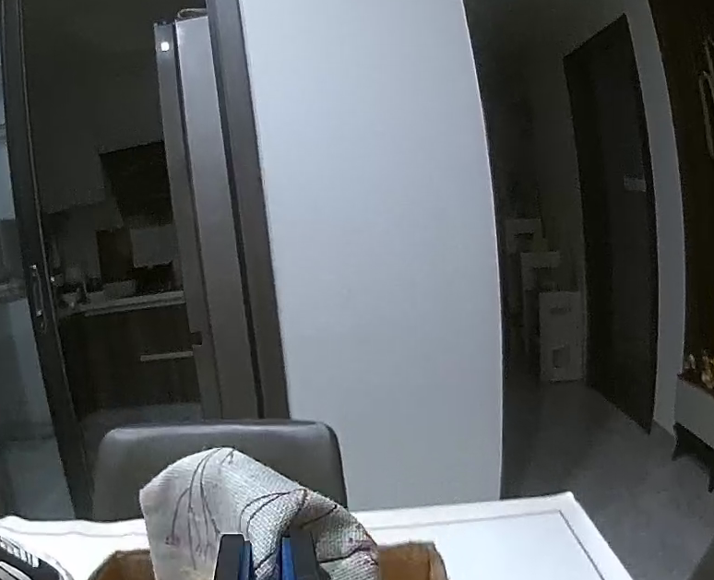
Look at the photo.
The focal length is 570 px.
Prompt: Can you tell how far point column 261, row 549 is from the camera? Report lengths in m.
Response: 0.11 m

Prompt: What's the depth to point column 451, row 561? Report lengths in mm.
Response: 556 mm

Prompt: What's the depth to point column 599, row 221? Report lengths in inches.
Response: 126 in

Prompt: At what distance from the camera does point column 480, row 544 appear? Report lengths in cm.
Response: 58 cm

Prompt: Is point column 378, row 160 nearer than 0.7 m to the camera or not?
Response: No

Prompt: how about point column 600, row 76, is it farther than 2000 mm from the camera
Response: Yes

